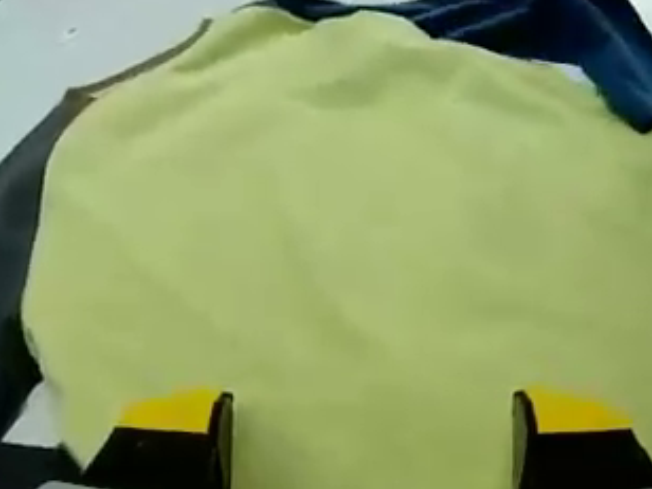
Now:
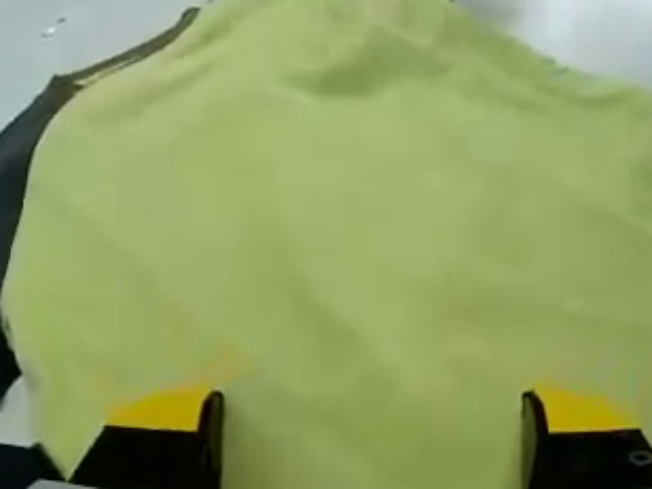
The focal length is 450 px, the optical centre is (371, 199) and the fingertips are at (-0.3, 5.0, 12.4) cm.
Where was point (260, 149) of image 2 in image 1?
[273, 160]
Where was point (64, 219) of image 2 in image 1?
[82, 228]
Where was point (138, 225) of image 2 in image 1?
[157, 234]
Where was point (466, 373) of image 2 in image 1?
[470, 373]
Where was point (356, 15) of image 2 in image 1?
[362, 29]
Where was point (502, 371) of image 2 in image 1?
[504, 370]
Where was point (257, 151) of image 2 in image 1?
[270, 162]
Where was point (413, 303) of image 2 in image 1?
[419, 306]
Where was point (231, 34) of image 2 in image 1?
[241, 49]
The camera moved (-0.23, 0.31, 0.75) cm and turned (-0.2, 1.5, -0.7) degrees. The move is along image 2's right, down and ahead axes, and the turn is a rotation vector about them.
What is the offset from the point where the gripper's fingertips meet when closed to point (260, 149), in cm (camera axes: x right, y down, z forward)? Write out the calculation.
Same point in image 1: (273, 160)
Lens distortion: small
Corrected for the turn = (273, 160) rotated by (0.2, -1.5, 0.7) degrees = (261, 157)
Shift in y = 157 - 149 = 8 px, too small to triangulate
Depth ~ 20.4 cm
Right of the camera ~ -5.2 cm
Down from the camera ~ -2.3 cm
From the fingertips = (right, down, depth) - fingertips = (-5.2, -2.3, 20.4) - (-0.3, 5.0, 12.4) = (-4.9, -7.3, 8.0) cm
Between the fingers? no
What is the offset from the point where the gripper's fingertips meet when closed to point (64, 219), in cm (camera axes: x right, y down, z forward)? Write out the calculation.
Same point in image 1: (82, 228)
Lens distortion: too large to triangulate
Depth ~ 16.8 cm
Right of the camera ~ -13.8 cm
Down from the camera ~ 0.9 cm
From the fingertips = (right, down, depth) - fingertips = (-13.8, 0.9, 16.8) - (-0.3, 5.0, 12.4) = (-13.5, -4.1, 4.4) cm
Between the fingers? no
